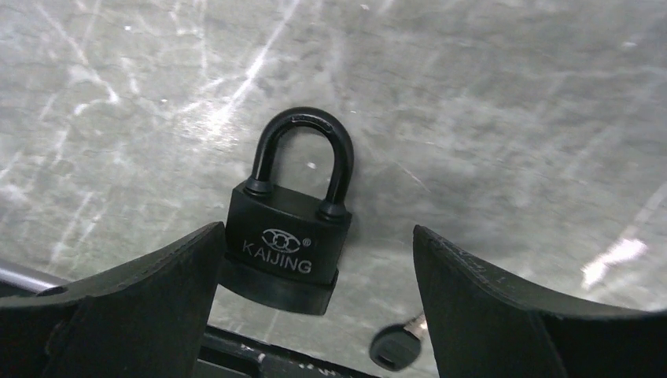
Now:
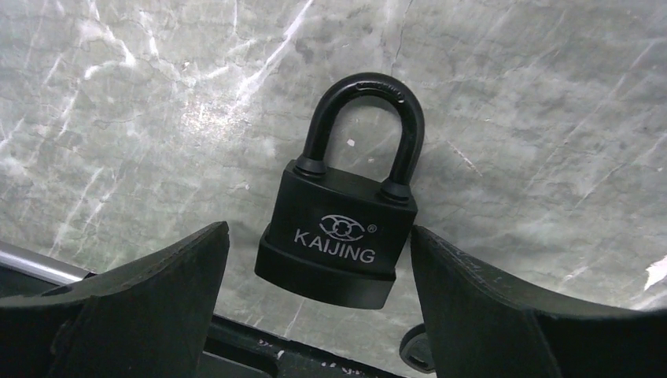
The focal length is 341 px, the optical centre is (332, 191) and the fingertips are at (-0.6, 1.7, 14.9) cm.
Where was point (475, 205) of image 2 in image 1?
[425, 217]
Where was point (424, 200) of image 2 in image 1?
[379, 214]
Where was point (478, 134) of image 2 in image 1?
[422, 155]
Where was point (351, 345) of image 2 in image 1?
[326, 347]
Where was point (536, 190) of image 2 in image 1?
[478, 203]
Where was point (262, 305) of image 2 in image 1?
[242, 313]
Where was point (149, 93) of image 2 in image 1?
[132, 126]
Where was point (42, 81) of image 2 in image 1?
[37, 118]
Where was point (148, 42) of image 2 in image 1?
[129, 83]
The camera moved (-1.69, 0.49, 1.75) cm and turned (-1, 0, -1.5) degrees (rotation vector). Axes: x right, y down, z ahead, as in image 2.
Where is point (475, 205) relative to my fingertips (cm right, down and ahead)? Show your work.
Same point in image 1: (425, 217)
Lens distortion: small
Corrected for the turn = (425, 217) rotated by (1, 0, 1.5) degrees = (424, 213)
Shift in x = 424 - 475 = -51 px
Pixels from centre = 424 - 332 = 92 px
Depth = (focal length · move right - pixels from centre · move ahead) / shift = (341 · (-1.69) - 92 · 1.75) / (-51) = (-576.29 - 161) / (-51) = -737.29 / (-51) = 14.5 cm
Right of the camera = (x - centre x) · depth / focal length = (475 - 332) · 14.5 / 341 = 6.1 cm
Down from the camera = (y - centre y) · depth / focal length = (205 - 191) · 14.5 / 341 = 0.6 cm
From the fingertips = (right, down, depth) - fingertips = (6.1, 0.6, 14.5) - (-0.6, 1.7, 14.9) = (6.7, -1.1, -0.4) cm
If I closed now, would that point be between the fingertips? no
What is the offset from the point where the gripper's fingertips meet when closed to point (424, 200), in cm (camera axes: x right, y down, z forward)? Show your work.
Same point in image 1: (379, 214)
Lens distortion: small
Corrected for the turn = (379, 214) rotated by (1, 0, 1.5) degrees = (378, 209)
Shift in x = 378 - 424 = -46 px
Pixels from centre = 378 - 332 = 46 px
Depth = (focal length · move right - pixels from centre · move ahead) / shift = (341 · (-1.69) - 46 · 1.75) / (-46) = (-576.29 - 80.5) / (-46) = -656.79 / (-46) = 14.3 cm
Right of the camera = (x - centre x) · depth / focal length = (424 - 332) · 14.3 / 341 = 3.9 cm
Down from the camera = (y - centre y) · depth / focal length = (200 - 191) · 14.3 / 341 = 0.4 cm
From the fingertips = (right, down, depth) - fingertips = (3.9, 0.4, 14.3) - (-0.6, 1.7, 14.9) = (4.5, -1.3, -0.6) cm
If I closed now, would that point be between the fingertips? maybe
